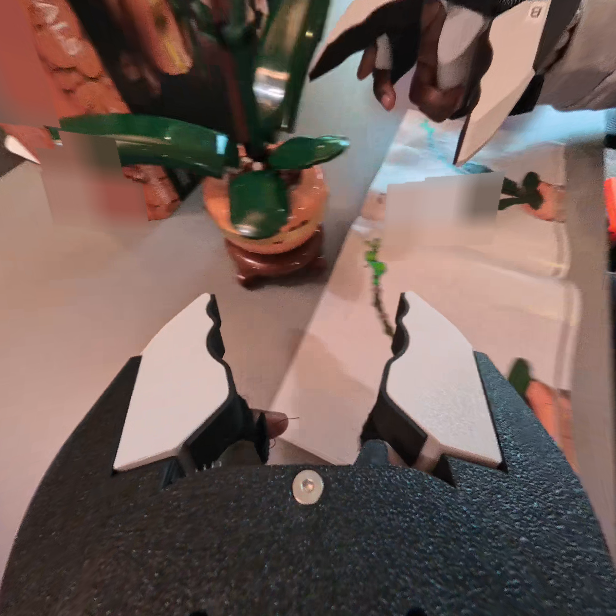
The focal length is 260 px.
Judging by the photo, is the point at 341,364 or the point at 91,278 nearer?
the point at 341,364

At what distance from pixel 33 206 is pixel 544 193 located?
49.7 centimetres

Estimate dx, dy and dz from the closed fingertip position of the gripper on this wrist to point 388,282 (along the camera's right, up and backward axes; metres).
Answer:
(0.065, 0.012, -0.066)

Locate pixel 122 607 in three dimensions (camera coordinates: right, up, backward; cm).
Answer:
(-2.7, -4.3, -3.7)

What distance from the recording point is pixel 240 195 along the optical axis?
0.136 m

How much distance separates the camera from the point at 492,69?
144 millimetres

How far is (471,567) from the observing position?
0.132ft

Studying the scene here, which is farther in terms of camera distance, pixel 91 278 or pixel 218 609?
pixel 91 278

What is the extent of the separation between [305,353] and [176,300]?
110mm

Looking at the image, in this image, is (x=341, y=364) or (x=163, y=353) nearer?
(x=163, y=353)

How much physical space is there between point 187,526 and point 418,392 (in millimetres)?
60

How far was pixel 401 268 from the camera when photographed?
8.50 inches

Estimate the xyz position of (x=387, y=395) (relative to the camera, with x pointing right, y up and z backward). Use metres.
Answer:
(0.022, -0.024, -0.072)

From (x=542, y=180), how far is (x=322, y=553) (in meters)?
0.365

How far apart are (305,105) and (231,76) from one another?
0.262 m

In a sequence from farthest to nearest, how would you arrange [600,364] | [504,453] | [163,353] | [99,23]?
[600,364] > [99,23] > [163,353] > [504,453]

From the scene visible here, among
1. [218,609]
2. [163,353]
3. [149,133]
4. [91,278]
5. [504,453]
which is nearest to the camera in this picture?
[218,609]

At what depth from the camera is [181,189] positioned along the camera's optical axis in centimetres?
24.4

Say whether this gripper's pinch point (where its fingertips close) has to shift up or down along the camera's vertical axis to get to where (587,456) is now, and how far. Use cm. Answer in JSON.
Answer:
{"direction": "down", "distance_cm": 9.8}

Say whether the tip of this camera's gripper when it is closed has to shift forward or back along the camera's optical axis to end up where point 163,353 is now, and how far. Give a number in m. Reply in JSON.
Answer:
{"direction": "back", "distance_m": 0.057}

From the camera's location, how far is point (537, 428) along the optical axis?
0.207 ft

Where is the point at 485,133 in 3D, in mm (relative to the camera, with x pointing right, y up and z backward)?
(101, 99, -147)

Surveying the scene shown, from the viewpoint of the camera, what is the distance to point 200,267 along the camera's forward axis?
21.8cm

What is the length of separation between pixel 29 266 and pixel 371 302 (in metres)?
0.287

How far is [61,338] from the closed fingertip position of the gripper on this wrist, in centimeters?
19.1

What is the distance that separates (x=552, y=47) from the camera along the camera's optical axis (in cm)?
13.8

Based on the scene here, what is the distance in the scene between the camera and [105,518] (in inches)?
1.94
